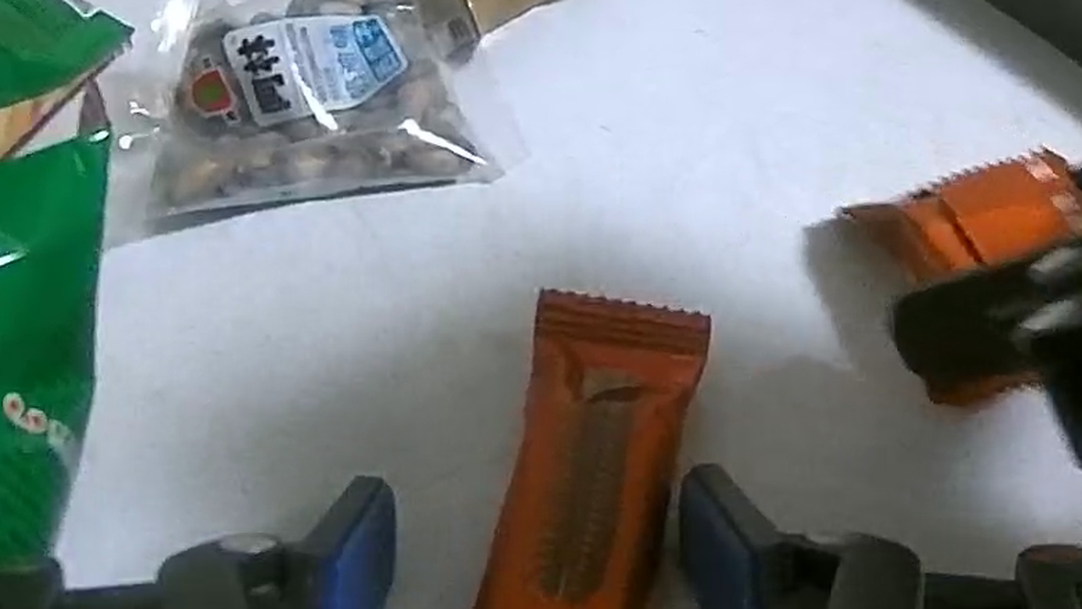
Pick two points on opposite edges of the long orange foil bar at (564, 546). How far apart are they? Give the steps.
Real size ≈ 2.6 cm
Opposite edges: (495, 530), (655, 568)
Size in pixels = √((655 − 495)² + (568 − 530)²) = 164 px
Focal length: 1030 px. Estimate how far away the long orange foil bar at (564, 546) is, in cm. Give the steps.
Depth = focal length × real size ÷ size in pixels = 1030 × 2.6 ÷ 164 = 16.3 cm
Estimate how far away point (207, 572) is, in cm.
9.8
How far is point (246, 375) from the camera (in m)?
0.204
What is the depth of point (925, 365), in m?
0.167
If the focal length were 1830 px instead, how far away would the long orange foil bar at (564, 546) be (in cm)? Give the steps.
Depth = focal length × real size ÷ size in pixels = 1830 × 2.6 ÷ 164 = 29.0 cm
